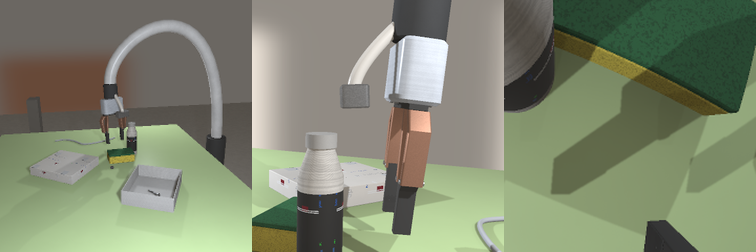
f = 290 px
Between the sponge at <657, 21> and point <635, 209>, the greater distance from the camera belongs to point <635, 209>.
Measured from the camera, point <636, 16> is 126 mm away.
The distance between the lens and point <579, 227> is 152 mm.
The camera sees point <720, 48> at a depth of 137 mm.
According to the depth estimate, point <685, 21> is 132 mm from the camera.
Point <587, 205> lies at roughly 153 mm from the camera.
